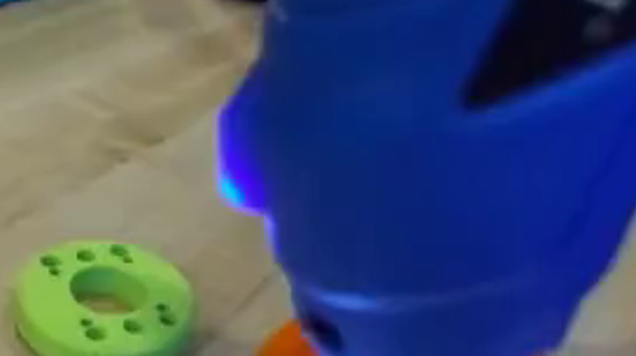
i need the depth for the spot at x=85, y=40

The spot at x=85, y=40 sits about 27.9 inches away.

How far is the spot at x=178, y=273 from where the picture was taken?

Roughly 16.9 inches.

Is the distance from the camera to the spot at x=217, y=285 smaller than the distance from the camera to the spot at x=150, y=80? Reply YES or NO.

YES

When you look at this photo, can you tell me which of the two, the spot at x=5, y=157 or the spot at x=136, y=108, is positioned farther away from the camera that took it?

It's the spot at x=136, y=108.

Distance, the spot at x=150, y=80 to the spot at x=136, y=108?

It comes to 2.1 inches.

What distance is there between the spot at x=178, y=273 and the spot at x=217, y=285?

About 1.6 inches.

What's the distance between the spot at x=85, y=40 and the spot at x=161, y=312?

~14.8 inches

